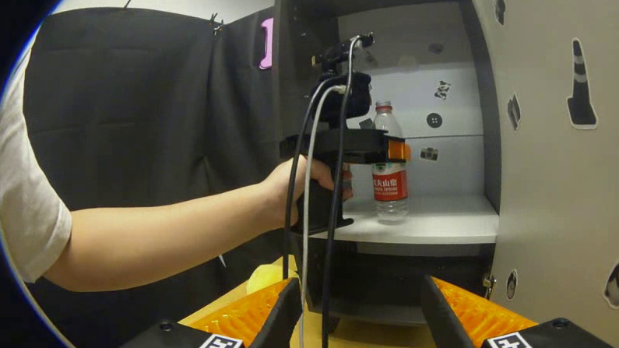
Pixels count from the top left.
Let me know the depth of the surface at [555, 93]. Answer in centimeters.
approximately 10.6 cm
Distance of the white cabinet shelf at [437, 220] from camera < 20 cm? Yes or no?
no
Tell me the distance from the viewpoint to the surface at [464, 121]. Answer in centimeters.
approximately 51.7 cm
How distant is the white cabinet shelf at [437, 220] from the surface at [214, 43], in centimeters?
approximately 124.4 cm
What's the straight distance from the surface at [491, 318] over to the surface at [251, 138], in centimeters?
approximately 96.6 cm
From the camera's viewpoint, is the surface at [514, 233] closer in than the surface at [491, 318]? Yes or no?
no
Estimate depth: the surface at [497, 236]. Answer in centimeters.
approximately 26.8 cm
